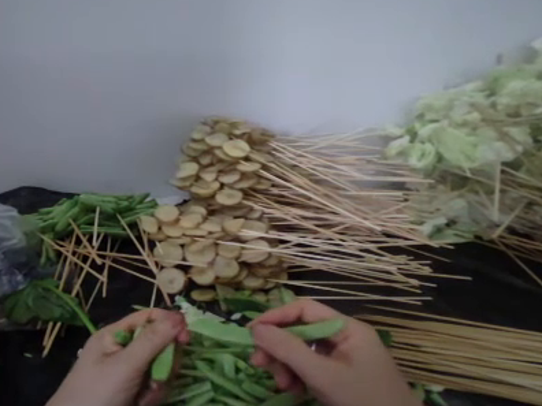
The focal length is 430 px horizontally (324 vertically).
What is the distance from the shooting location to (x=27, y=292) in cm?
42.3

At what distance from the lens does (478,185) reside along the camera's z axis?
2.029 ft

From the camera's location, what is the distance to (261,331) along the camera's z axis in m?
0.285

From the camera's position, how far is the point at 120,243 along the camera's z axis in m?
0.541

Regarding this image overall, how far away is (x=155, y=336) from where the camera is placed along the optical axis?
10.86 inches

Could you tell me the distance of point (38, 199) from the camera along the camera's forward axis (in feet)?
2.118

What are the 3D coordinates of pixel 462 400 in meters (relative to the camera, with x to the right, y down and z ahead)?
(0.148, 0.210, 0.384)

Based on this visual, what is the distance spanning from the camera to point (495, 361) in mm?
426

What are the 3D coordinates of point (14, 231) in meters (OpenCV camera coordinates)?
(-0.310, 0.046, 0.468)

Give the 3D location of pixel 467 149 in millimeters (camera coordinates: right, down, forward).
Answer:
(235, -89, 583)

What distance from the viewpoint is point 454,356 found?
427 millimetres

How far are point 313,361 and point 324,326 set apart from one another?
3.1 centimetres

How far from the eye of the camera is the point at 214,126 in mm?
530
